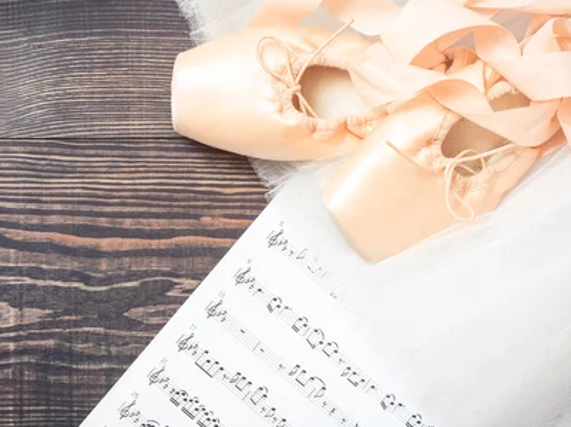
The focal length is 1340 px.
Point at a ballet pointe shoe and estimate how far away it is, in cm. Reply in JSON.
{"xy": [272, 93], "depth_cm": 89.1}
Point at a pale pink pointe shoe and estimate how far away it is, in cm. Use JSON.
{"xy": [442, 160], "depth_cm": 86.2}
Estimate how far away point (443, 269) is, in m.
0.872
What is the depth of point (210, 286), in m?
0.932
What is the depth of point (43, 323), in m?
0.933
